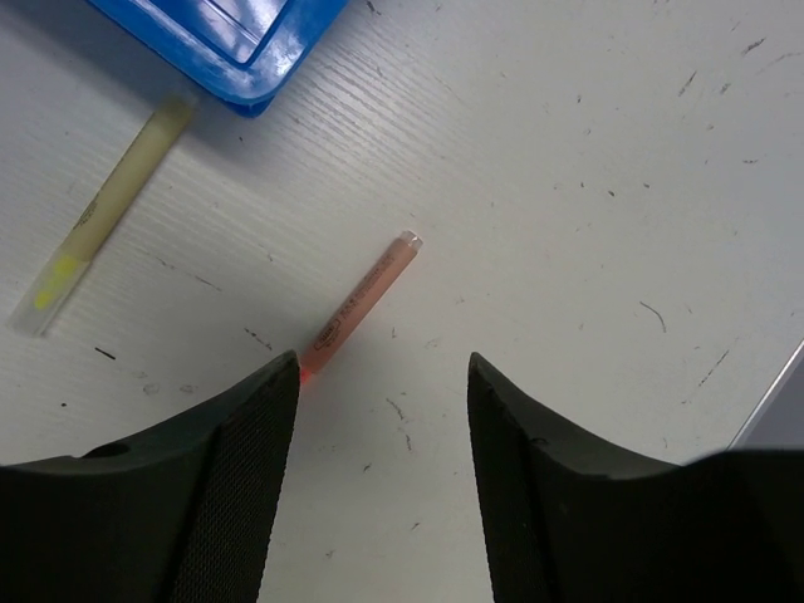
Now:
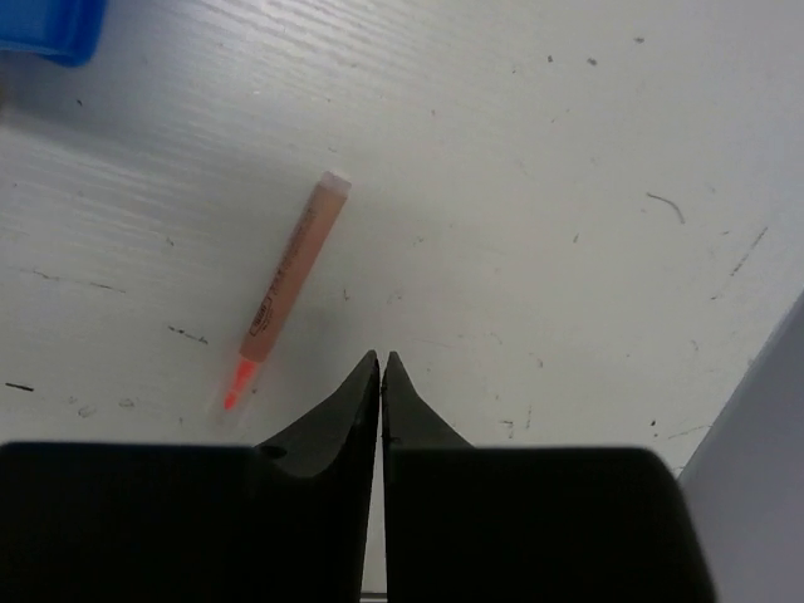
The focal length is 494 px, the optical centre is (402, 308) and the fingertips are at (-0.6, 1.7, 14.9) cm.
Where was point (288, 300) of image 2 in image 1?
[352, 326]
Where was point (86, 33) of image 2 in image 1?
[265, 95]
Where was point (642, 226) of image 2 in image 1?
[633, 327]
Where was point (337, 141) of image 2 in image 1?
[417, 209]
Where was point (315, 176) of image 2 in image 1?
[396, 232]
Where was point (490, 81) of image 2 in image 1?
[537, 191]
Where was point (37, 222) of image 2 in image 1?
[174, 219]
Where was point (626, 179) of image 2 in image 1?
[625, 286]
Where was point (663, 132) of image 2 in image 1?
[657, 256]
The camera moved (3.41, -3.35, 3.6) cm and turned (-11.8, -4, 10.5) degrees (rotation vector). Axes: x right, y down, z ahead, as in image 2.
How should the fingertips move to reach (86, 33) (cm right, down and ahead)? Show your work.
In image 1: (265, 95)
Lens distortion: small
Corrected for the turn = (265, 95) rotated by (11.8, 4, -10.5) degrees = (239, -3)
Shift in x = 239 − 86 = 153 px
Pixels from centre = 239 − 402 = -163 px
Depth = (focal length × move right − pixels from centre × move ahead) ÷ shift = (494 × 3.41 − (-163) × 3.6) ÷ 153 = (1684.54 − (-586.8)) ÷ 153 = 2271.34 ÷ 153 = 14.8 cm
Right of the camera ≈ -9.6 cm
Down from the camera ≈ -8.4 cm
Offset = (right, down, depth) − fingertips = (-9.6, -8.4, 14.8) − (-0.6, 1.7, 14.9) = (-9.0, -10.1, -0.1) cm
If I closed now, would that point be between the fingertips? no
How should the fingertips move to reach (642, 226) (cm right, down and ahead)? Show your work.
In image 1: (633, 327)
Lens distortion: small
Corrected for the turn = (633, 327) rotated by (11.8, 4, -10.5) degrees = (672, 175)
Shift in y = 175 − 226 = -51 px
Pixels from centre = 175 − 308 = -133 px
Depth = (focal length × move down − pixels from centre × move ahead) ÷ shift = (494 × (-3.35) − (-133) × 3.6) ÷ (-51) = (-1654.9 − (-478.8)) ÷ (-51) = -1176.1 ÷ (-51) = 23.1 cm
Right of the camera = (x − centre x) × depth ÷ focal length = (642 − 402) × 23.1 ÷ 494 = 11.2 cm
Down from the camera = (y − centre y) × depth ÷ focal length = (226 − 308) × 23.1 ÷ 494 = -3.8 cm
Offset = (right, down, depth) − fingertips = (11.2, -3.8, 23.1) − (-0.6, 1.7, 14.9) = (11.8, -5.5, 8.2) cm
If I closed now, would that point be between the fingertips? no
